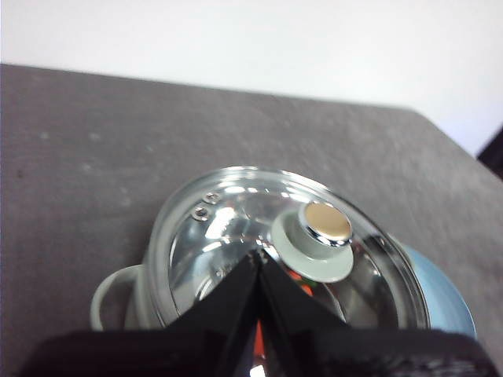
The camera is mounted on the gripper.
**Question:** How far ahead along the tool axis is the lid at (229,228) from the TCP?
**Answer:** Approximately 0.206 metres.

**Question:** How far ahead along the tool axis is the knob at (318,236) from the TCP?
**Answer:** Approximately 0.109 metres.

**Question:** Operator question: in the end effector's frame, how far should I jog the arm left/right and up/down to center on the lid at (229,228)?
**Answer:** Go 0.028 metres left and 0.090 metres down.

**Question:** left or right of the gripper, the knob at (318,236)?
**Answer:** Going by the photo, right.

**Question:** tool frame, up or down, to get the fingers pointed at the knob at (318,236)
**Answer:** Go down.

